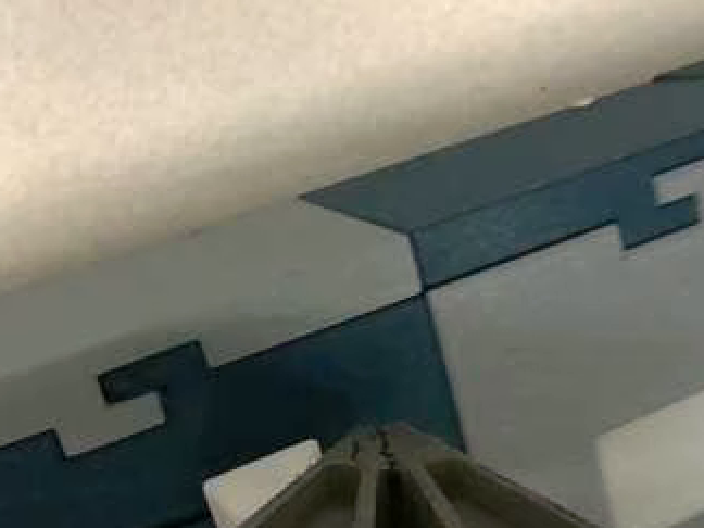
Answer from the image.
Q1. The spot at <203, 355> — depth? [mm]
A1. 144mm

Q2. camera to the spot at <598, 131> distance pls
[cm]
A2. 18.8cm

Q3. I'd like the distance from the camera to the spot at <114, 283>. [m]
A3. 0.177m

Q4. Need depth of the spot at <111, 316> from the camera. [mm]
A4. 153mm

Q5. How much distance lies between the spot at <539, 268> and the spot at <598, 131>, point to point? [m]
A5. 0.042m

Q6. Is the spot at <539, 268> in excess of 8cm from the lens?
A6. Yes

